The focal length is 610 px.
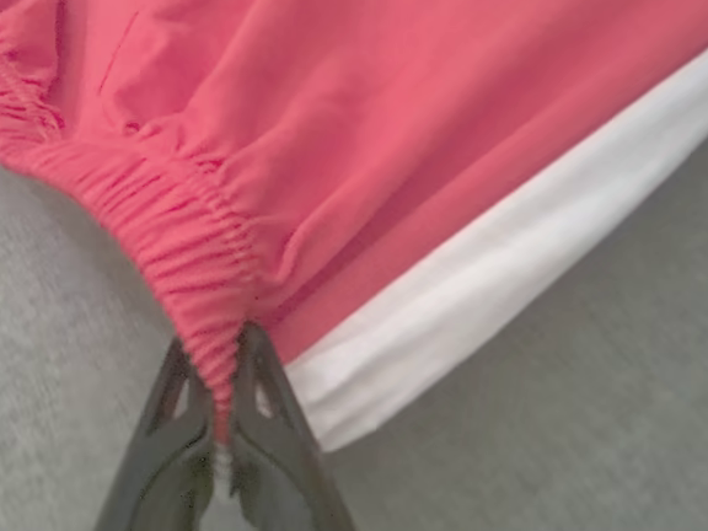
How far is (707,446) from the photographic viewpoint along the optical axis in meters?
0.15

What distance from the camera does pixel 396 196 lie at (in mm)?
133

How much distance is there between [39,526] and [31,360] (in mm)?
36

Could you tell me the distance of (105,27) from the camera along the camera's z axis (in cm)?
15.6

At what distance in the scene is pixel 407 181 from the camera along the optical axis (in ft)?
0.45

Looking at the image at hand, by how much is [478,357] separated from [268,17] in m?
0.10

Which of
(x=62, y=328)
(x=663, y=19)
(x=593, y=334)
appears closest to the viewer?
(x=62, y=328)

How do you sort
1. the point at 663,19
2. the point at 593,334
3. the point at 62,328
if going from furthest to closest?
the point at 663,19 > the point at 593,334 > the point at 62,328

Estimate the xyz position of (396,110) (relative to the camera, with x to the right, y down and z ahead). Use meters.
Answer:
(0.010, -0.038, 0.149)

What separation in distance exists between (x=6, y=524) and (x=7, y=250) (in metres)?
0.07

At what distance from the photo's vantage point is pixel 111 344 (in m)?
0.13

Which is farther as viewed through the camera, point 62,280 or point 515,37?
point 515,37

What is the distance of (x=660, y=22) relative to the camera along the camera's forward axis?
17.4cm

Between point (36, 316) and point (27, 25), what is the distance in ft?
0.27

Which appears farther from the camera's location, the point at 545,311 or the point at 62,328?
the point at 545,311

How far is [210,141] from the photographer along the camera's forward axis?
0.13 meters

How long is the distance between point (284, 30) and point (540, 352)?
0.10m

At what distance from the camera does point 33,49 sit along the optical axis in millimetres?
148

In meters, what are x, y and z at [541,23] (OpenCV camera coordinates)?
(0.047, -0.062, 0.165)

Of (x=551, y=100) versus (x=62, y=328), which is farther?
(x=551, y=100)

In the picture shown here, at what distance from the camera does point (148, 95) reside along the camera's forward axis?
142 mm

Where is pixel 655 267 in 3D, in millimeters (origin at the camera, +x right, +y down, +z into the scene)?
(72, 0, 164)

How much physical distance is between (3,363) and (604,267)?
0.478 feet
